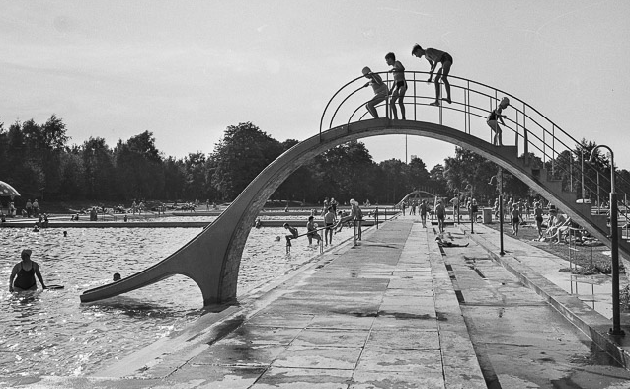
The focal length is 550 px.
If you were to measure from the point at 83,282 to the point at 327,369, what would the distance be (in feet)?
43.2

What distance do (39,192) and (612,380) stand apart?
84245mm

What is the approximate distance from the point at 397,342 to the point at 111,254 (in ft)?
70.1

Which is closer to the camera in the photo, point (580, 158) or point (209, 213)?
point (580, 158)

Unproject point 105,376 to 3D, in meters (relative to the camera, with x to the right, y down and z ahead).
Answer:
(-2.51, 2.18, 6.59)

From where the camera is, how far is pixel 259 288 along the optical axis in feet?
45.2

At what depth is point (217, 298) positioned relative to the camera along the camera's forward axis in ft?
40.4

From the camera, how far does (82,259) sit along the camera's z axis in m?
24.1

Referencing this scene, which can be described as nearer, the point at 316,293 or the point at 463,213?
the point at 316,293

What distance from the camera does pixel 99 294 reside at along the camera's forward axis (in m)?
13.7

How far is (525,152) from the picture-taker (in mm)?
11335

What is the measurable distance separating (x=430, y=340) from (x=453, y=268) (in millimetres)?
10546

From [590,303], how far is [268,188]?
279 inches

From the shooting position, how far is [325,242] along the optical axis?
1168 inches

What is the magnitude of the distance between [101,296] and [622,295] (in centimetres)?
1155

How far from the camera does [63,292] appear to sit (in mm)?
15244

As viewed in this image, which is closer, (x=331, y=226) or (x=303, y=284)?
(x=303, y=284)

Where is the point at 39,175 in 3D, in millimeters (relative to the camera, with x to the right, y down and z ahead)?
(-39489, -2730, 79706)

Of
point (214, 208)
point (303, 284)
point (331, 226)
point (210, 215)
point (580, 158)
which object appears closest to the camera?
point (580, 158)

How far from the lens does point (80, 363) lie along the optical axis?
8.58 meters

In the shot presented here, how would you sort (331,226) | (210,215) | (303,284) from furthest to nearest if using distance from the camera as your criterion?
1. (210,215)
2. (331,226)
3. (303,284)

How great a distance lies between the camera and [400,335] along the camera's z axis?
824cm

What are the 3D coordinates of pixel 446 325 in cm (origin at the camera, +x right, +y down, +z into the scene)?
(213, 212, 887)
